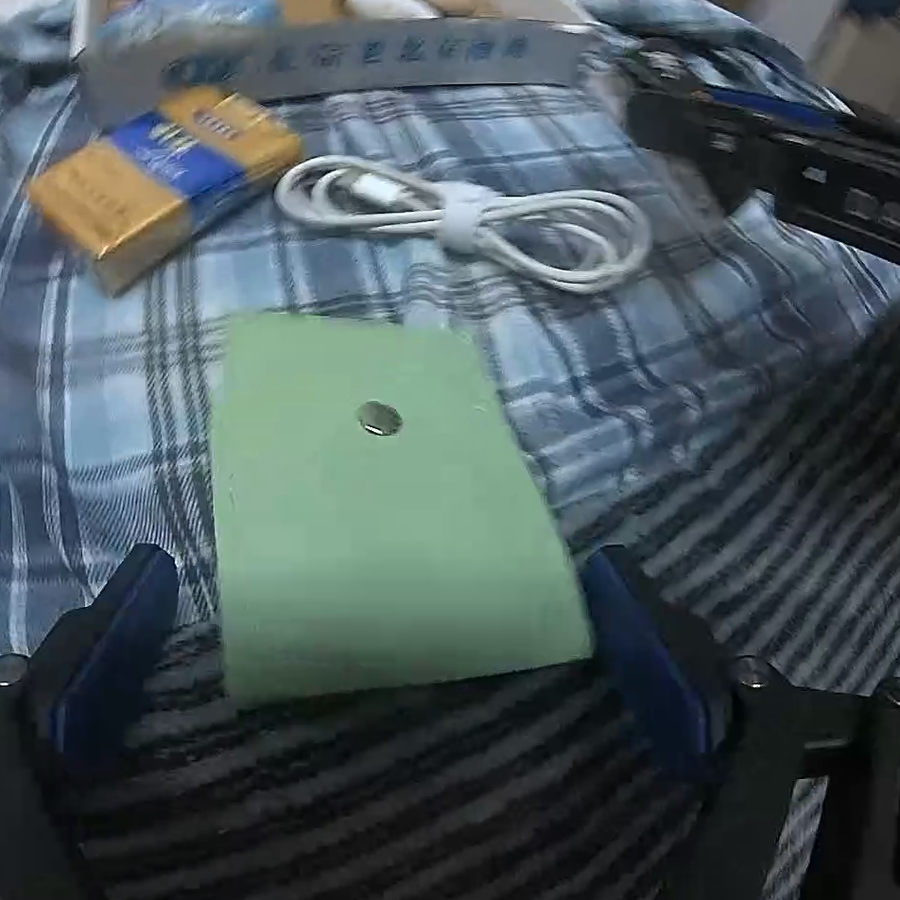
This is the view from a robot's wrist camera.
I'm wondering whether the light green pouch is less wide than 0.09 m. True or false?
true
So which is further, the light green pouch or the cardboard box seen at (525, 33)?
cardboard box
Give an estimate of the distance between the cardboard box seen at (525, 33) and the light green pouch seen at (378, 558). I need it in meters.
0.245
